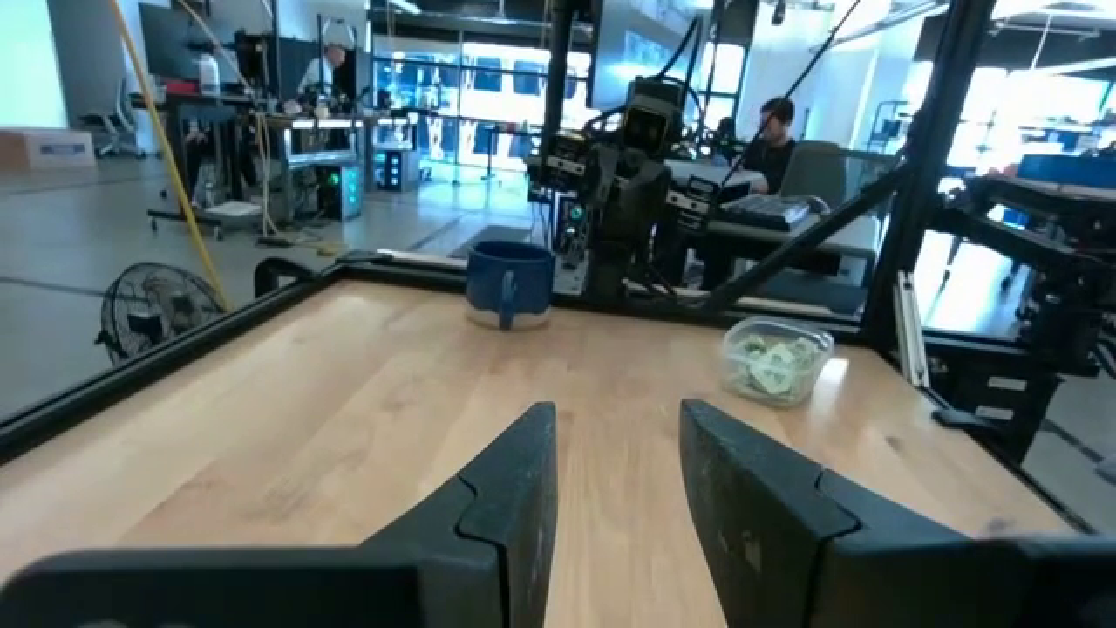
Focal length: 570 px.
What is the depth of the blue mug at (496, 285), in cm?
66.4
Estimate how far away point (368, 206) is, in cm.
449.8
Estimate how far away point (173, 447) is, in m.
0.388
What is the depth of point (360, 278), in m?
0.781
